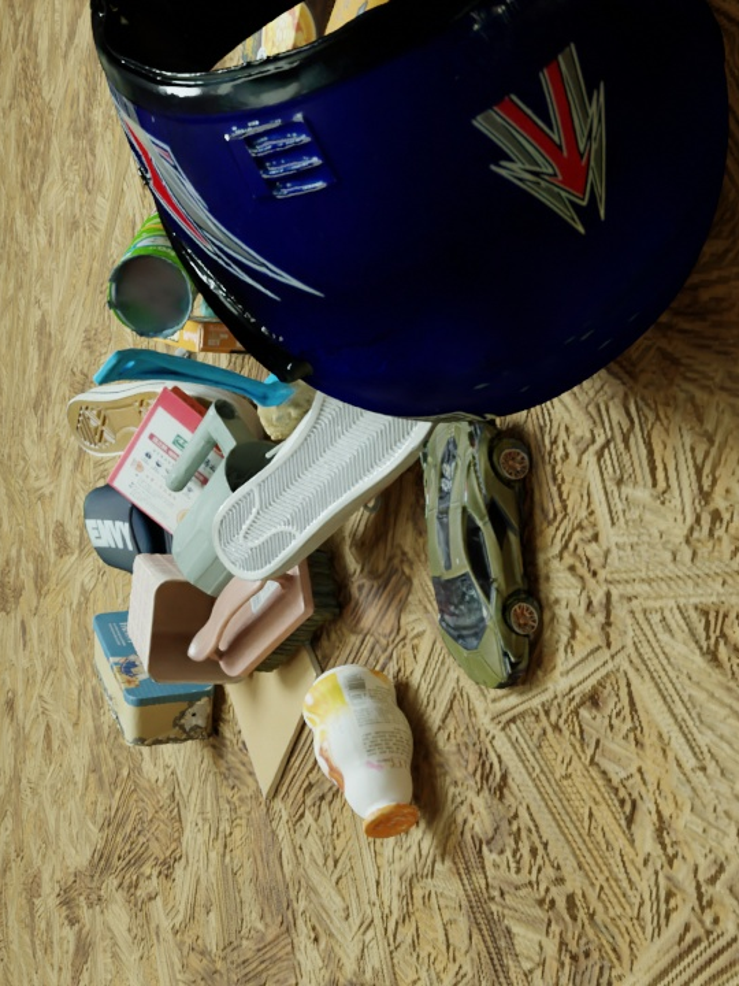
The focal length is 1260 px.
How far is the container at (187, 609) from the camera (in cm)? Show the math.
Edge pixels: (149, 553), (193, 683)
Actual size across the line of sight ≈ 11.8 cm
Size in the image = √((193 - 149)² + (683 - 553)²) = 137 px
Depth = focal length × actual size / size in the image = 1260 × 11.8 / 137 = 108.5 cm
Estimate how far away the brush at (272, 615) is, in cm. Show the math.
Edge pixels: (220, 671), (334, 566)
Actual size across the line of sight ≈ 11.7 cm
Size in the image = √((334 - 220)² + (671 - 566)²) = 155 px
Depth = focal length × actual size / size in the image = 1260 × 11.7 / 155 = 95.1 cm
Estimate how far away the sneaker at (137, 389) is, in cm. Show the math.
Edge pixels: (80, 446), (283, 382)
Actual size across the line of sight ≈ 19.4 cm
Size in the image = √((283 - 80)² + (446 - 382)²) = 213 px
Depth = focal length × actual size / size in the image = 1260 × 19.4 / 213 = 114.8 cm
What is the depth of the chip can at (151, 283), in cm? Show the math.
Edge pixels: (134, 234), (181, 330)
Actual size across the line of sight ≈ 9.0 cm
Size in the image = √((181 - 134)² + (330 - 234)²) = 107 px
Depth = focal length × actual size / size in the image = 1260 × 9.0 / 107 = 106.0 cm
